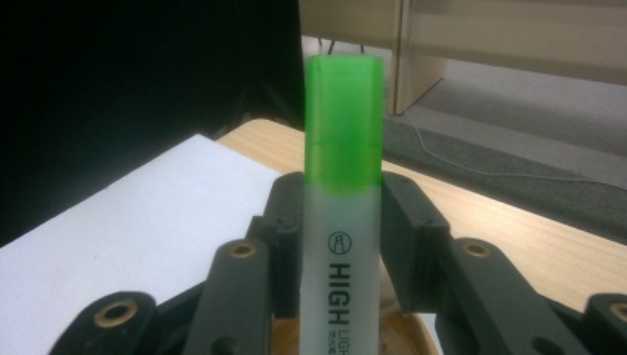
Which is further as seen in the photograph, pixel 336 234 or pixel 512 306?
pixel 336 234

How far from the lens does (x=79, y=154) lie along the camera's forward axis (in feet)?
2.797

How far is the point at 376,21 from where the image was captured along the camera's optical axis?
1.437 metres

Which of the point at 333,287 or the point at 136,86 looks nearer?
the point at 333,287

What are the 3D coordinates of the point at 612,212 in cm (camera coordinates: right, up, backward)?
(103.1, -12.1, -109.7)

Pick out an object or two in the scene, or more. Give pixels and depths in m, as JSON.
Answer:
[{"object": "highlighter pen", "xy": [340, 215], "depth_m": 0.091}]

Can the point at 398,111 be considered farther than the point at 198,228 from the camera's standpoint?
Yes

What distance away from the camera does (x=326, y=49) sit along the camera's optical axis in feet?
7.760

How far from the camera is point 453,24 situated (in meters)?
1.292

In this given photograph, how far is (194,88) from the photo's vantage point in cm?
107.5

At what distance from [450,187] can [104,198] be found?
359mm

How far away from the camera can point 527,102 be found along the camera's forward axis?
1653mm

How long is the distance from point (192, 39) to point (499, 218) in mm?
1018

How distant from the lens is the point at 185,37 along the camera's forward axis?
3.241ft

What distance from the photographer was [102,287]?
0.256 metres

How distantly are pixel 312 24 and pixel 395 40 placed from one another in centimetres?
47.7

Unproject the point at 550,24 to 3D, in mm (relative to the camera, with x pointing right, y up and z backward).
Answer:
(829, 533, -1111)

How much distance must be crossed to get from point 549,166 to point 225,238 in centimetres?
144.6
